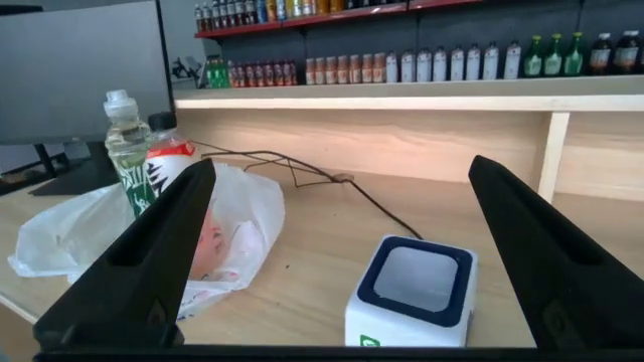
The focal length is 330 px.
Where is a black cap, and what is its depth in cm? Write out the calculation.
Pixel: (162, 121)
Edge pixels: (149, 123), (175, 119)
Apparent span = sqrt((175 - 149)^2 + (123 - 119)^2) = 26 px
Physical span: about 2.8 cm
Depth = focal length * physical span / apparent span = 330 * 2.8 / 26 = 35.5 cm
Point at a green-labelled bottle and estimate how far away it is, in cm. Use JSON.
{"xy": [533, 60], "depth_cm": 159.1}
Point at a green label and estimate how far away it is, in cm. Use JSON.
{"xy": [139, 192], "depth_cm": 48.0}
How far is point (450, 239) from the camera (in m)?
0.452
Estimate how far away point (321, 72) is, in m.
2.051
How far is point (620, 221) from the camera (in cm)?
44.4
